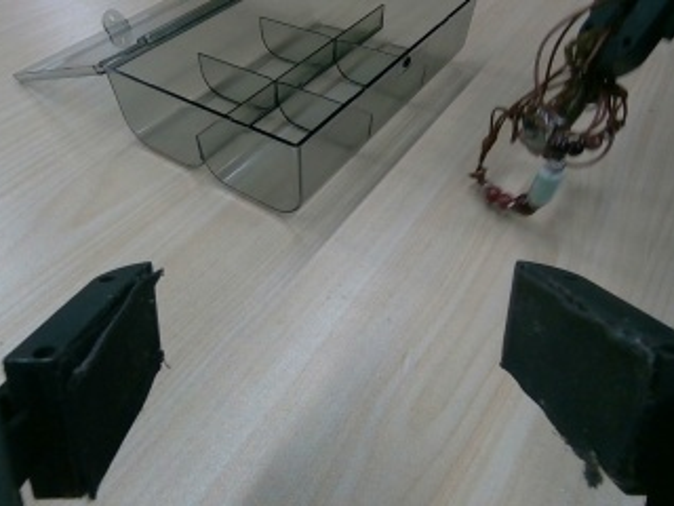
Taking depth into account, what's the distance between pixel (x=649, y=334) and the box located at (x=272, y=176), in cm? Tell me briefly. It may not be in the frame, in which case answer "not visible".
The distance is about 15.8 cm.
Verify: pixel (x=142, y=483) has smaller depth from the camera than pixel (x=293, y=188).
yes
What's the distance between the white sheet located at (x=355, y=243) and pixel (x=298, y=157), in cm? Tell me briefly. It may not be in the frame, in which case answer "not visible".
not visible
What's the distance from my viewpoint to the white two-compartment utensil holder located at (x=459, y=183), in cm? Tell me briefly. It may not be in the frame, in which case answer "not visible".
not visible
